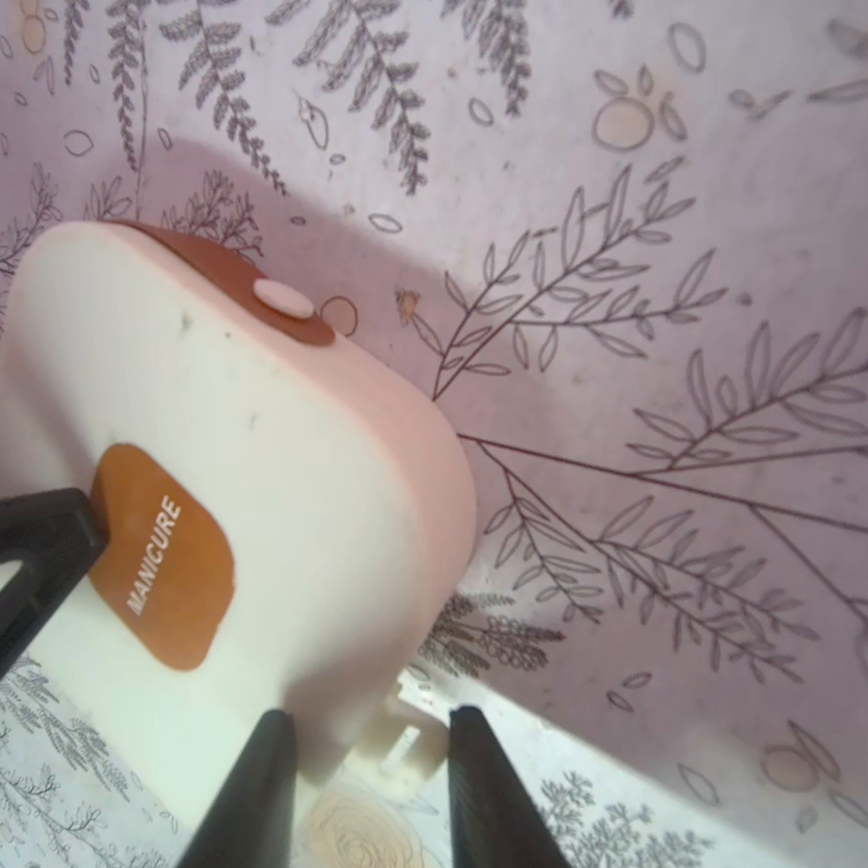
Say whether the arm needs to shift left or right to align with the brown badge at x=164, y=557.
left
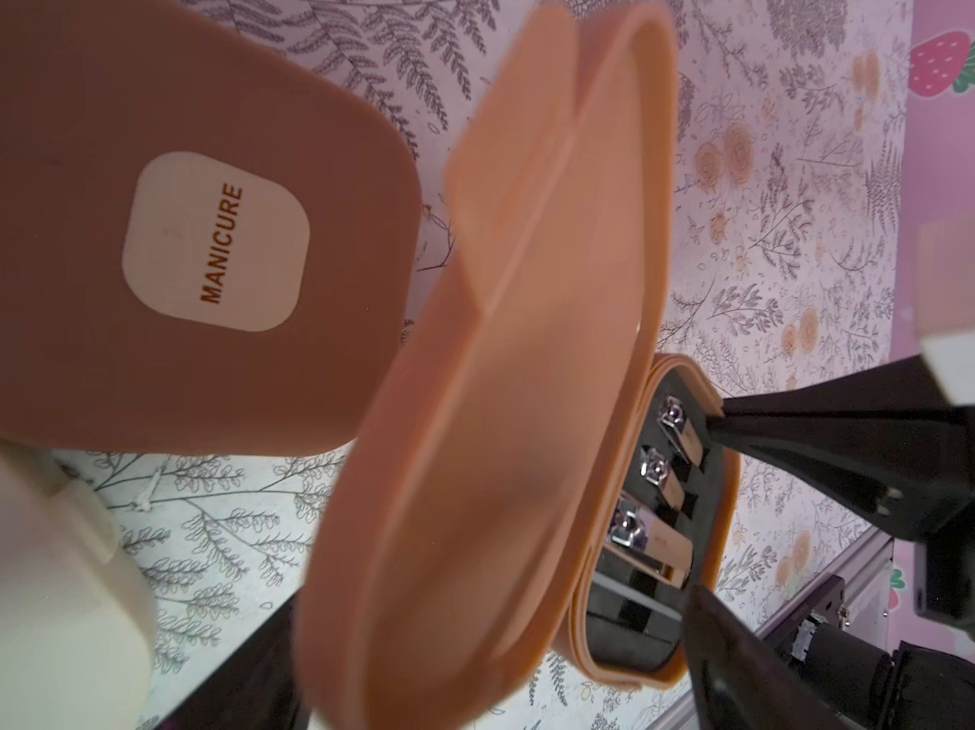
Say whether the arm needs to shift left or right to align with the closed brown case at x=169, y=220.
left
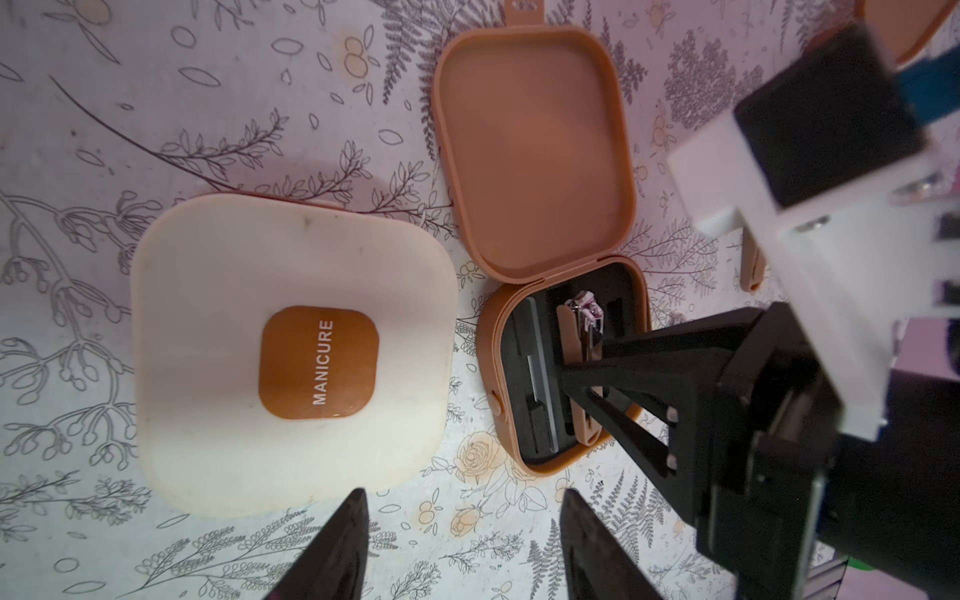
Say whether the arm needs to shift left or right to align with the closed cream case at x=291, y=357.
left
